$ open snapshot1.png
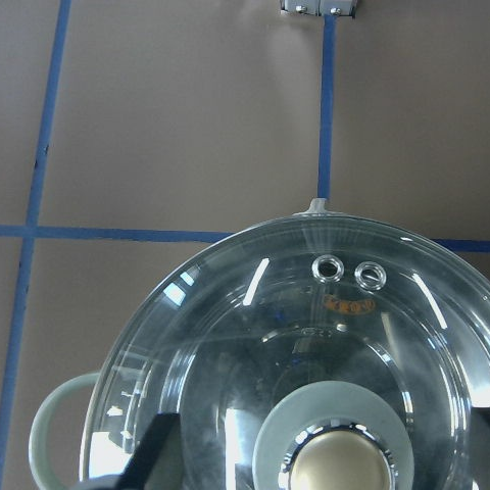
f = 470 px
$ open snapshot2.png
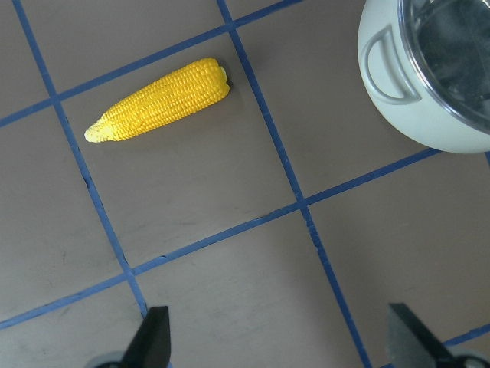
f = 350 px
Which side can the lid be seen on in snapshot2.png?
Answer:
Right
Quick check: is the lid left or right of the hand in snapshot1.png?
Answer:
Right
